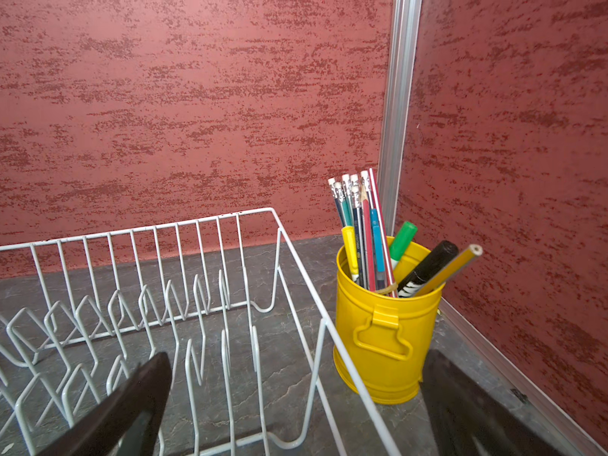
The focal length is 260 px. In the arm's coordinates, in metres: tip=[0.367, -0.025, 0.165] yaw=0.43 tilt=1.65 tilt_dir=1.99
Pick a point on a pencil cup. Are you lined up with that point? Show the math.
Pencil cup: at (383, 325)
Spot straight below the gripper: below the image
Gap right in the image: about 0.067 m
Gap up in the image: about 0.081 m
Image right, in the arm's axes = (cos(yaw), sin(yaw)) = (cos(0.43), sin(0.43)) = (0.909, 0.417)
Image up, in the arm's axes = (-sin(yaw), cos(yaw)) = (-0.417, 0.909)
Move = gap right * image right + gap up * image up = 0.067 * (0.909, 0.417) + 0.081 * (-0.417, 0.909) = (0.027, 0.102) m
Goal = tip + move = (0.367, -0.025) + (0.027, 0.102) = (0.394, 0.077) m
Distance to move = sqrt(0.027^2 + 0.102^2) = 0.106 m
Lined up (within 0.02 m)? 0.106 >= 0.02, so no
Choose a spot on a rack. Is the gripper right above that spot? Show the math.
Rack: at (69, 341)
Spot straight below the gripper: below the image
Gap right in the image: about -0.271 m
Gap up in the image: about 0.168 m
Image right, in the arm's axes = (cos(yaw), sin(yaw)) = (cos(0.43), sin(0.43)) = (0.909, 0.417)
Image up, in the arm's axes = (-sin(yaw), cos(yaw)) = (-0.417, 0.909)
Move = gap right * image right + gap up * image up = -0.271 * (0.909, 0.417) + 0.168 * (-0.417, 0.909) = (-0.316, 0.040) m
Goal = tip + move = (0.367, -0.025) + (-0.316, 0.040) = (0.051, 0.015) m
Distance to move = sqrt((-0.316)^2 + 0.040^2) = 0.319 m
Lined up (within 0.02 m)? 0.319 >= 0.02, so no
